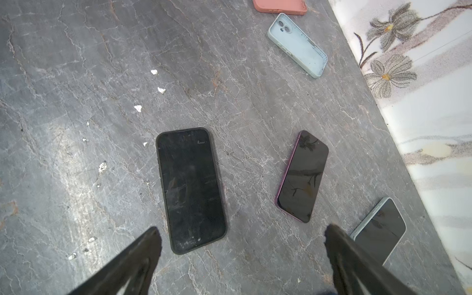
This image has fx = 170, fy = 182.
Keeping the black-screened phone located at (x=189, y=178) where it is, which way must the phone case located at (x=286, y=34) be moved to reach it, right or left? left
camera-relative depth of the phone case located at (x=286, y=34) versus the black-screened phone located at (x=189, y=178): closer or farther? farther
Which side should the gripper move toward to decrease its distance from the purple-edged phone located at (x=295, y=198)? right
